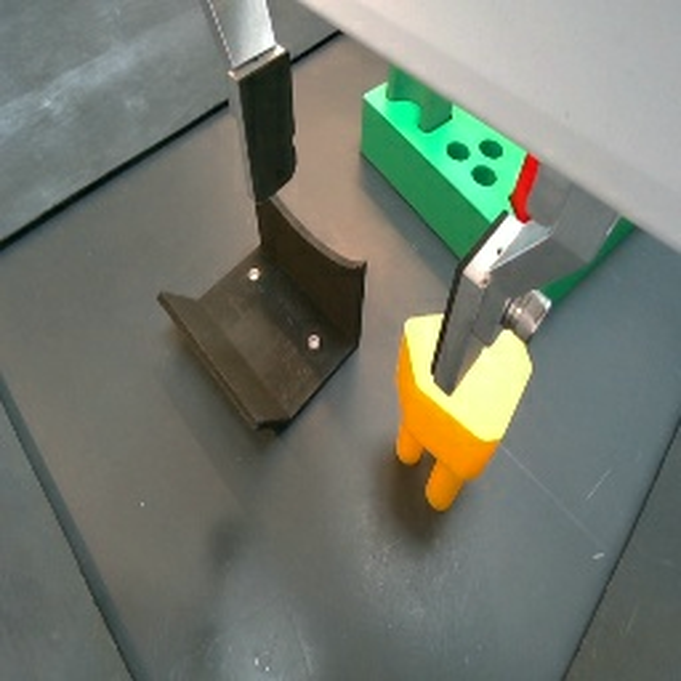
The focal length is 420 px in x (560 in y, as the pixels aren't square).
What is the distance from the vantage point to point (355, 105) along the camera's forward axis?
19.31 inches

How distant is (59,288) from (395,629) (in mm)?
345

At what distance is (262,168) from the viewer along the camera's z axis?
161 millimetres

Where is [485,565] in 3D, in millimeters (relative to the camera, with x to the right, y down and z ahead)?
(100, 110, 270)

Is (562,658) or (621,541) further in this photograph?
(621,541)

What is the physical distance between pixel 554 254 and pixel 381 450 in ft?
0.736

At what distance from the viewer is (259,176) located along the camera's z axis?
6.37 inches

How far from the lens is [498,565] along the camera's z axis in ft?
0.884

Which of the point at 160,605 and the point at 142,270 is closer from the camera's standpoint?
the point at 160,605

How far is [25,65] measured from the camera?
39.2cm

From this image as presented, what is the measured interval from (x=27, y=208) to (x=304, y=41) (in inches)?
13.81

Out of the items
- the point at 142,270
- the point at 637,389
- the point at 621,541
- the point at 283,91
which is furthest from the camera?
the point at 142,270

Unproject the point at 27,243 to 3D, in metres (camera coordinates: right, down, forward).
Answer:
(-0.288, -0.069, 0.388)

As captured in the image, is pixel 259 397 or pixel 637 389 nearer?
pixel 259 397

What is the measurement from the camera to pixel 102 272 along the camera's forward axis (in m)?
0.373

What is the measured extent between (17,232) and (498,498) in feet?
1.499

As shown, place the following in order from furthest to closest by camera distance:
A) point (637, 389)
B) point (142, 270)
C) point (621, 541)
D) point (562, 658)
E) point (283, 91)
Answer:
point (142, 270) → point (637, 389) → point (621, 541) → point (562, 658) → point (283, 91)

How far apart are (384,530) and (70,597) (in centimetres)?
19.3

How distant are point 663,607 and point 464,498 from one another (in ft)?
0.375

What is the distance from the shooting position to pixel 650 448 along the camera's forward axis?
0.306 m

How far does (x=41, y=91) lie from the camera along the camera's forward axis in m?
0.398

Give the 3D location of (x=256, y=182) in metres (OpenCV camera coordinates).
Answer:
(-0.030, -0.046, 0.162)

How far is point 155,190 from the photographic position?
0.422 metres
